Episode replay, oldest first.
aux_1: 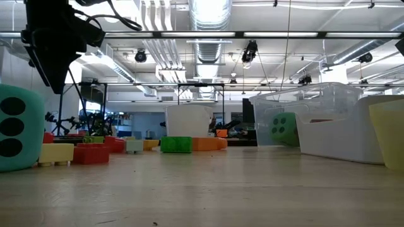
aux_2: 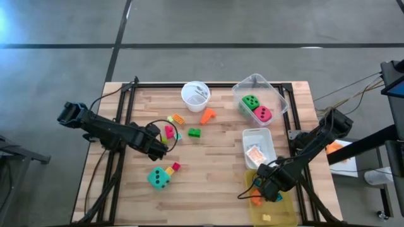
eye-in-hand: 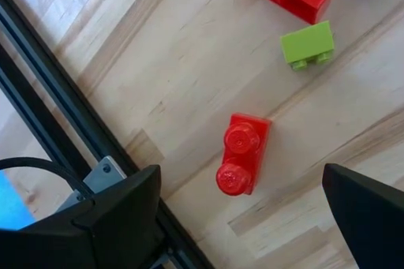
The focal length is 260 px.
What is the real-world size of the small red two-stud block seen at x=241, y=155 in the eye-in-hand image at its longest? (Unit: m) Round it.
0.06 m
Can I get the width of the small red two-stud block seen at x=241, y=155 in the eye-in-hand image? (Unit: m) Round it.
0.03 m
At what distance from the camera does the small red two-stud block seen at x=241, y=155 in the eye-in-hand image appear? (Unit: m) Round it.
0.20 m
